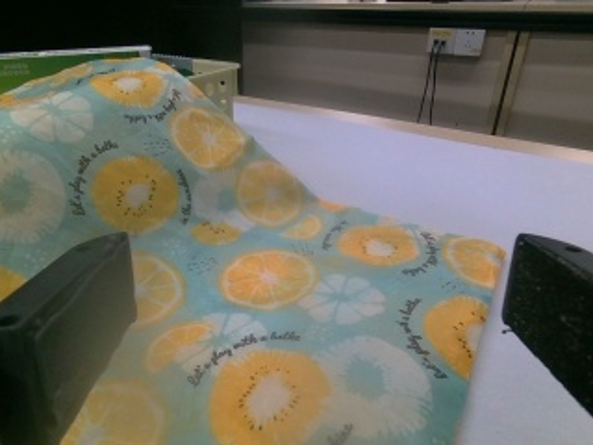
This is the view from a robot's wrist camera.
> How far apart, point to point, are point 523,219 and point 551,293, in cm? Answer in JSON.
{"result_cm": 22.2}
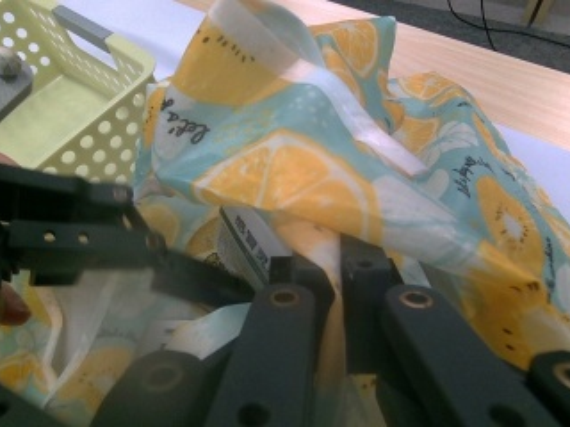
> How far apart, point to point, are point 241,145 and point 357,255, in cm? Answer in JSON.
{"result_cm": 4.1}
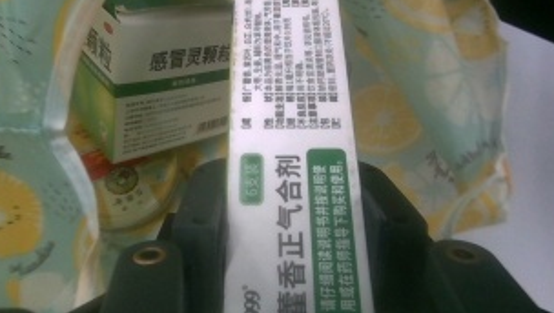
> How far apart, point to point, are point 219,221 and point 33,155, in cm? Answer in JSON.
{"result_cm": 10.1}
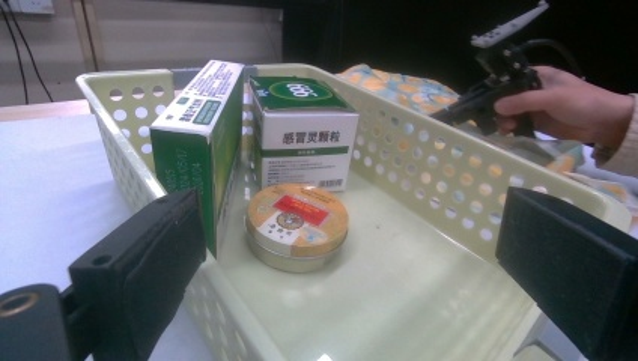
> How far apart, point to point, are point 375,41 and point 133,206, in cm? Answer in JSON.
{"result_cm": 120.1}
